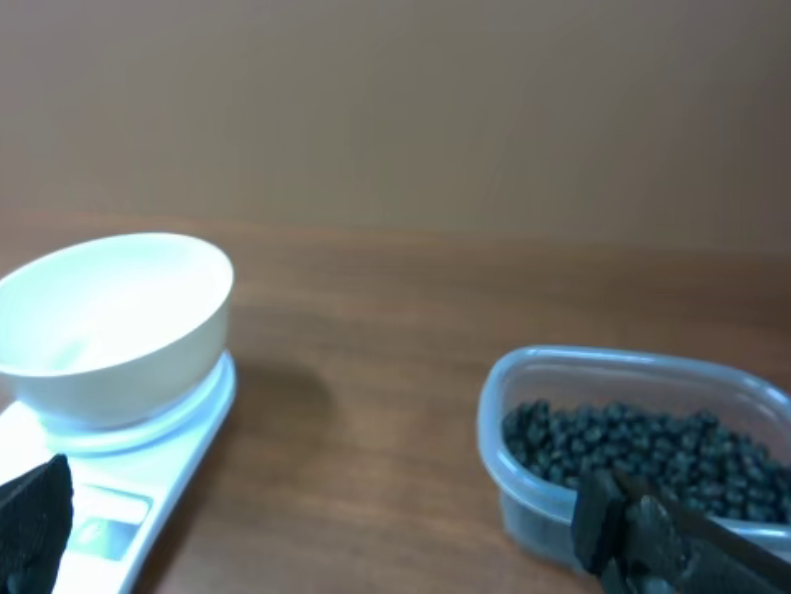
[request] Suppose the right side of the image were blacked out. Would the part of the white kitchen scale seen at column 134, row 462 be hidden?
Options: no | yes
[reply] no
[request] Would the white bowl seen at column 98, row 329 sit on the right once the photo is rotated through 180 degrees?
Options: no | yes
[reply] yes
